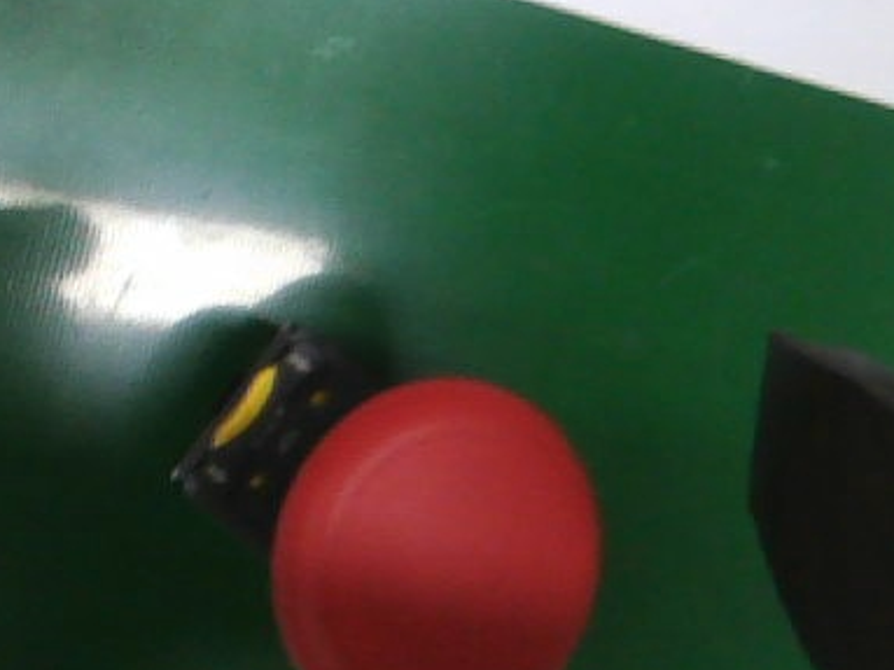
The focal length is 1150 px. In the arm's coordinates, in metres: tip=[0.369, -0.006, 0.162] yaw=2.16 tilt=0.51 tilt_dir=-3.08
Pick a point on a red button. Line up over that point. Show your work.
Red button: at (437, 547)
Going straight down, the gripper lands at: (319, 467)
Error right in the picture ≈ 0.012 m
Error up in the picture ≈ -0.008 m
Picture right, in the arm's axes = (cos(yaw), sin(yaw)) = (cos(2.16), sin(2.16)) = (-0.556, 0.831)
Picture up, in the arm's axes = (-sin(yaw), cos(yaw)) = (-0.831, -0.556)
Move = error right × picture right + error up × picture up = 0.012 × (-0.556, 0.831) + (-0.008) × (-0.831, -0.556) = (0.000, 0.014) m
Target = tip + move = (0.369, -0.006) + (0.000, 0.014) = (0.369, 0.008) m
Distance to move = √(0.000² + 0.014²) = 0.014 m
Lined up before the move (within 0.02 m)? 0.014 < 0.02, so yes
